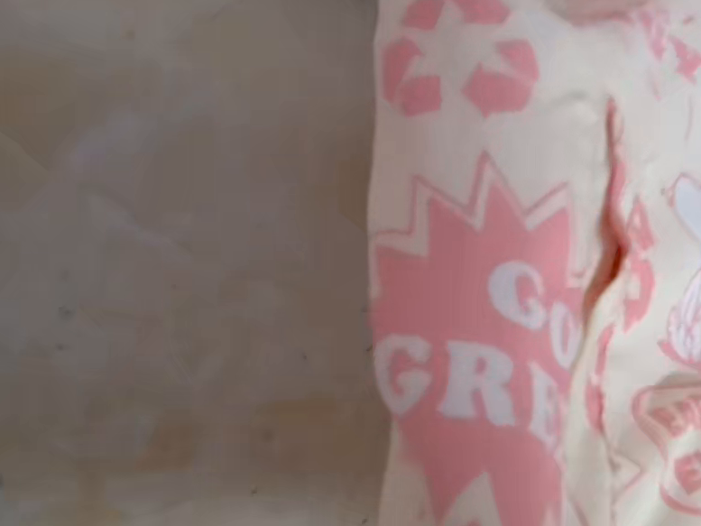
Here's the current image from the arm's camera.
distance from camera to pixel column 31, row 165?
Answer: approx. 19.1 centimeters
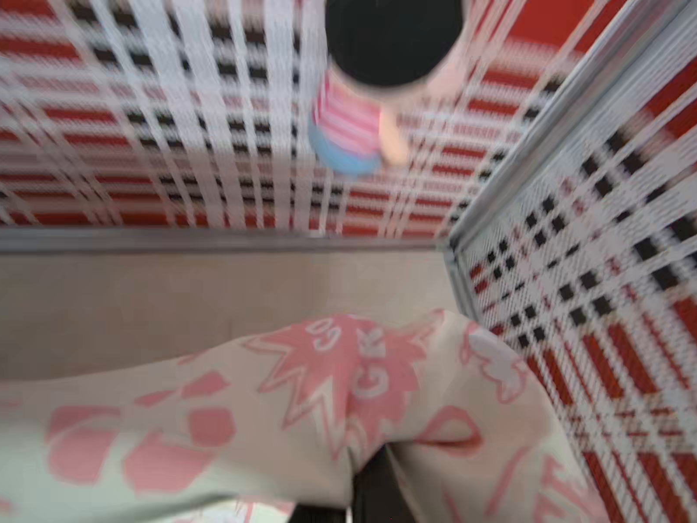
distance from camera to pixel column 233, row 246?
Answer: approx. 47.4 centimeters
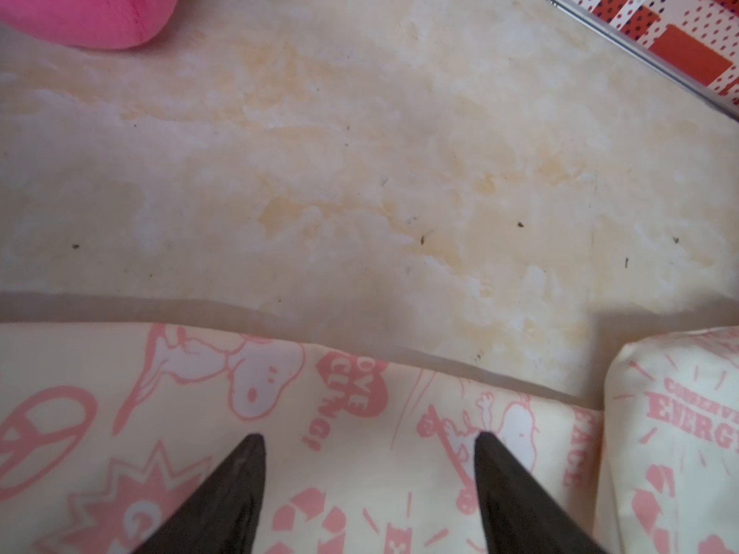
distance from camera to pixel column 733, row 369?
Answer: approx. 15.0 centimeters
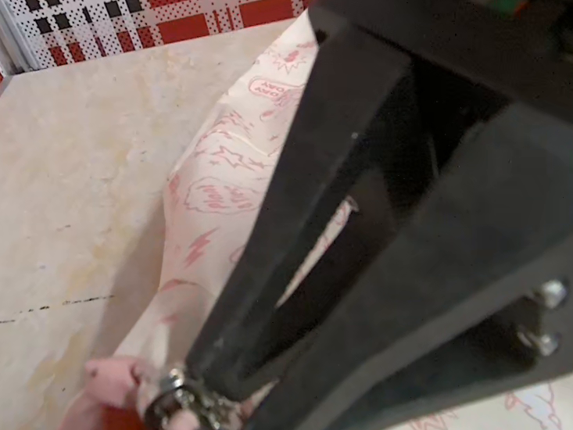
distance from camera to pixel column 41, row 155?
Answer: approx. 51.7 centimeters
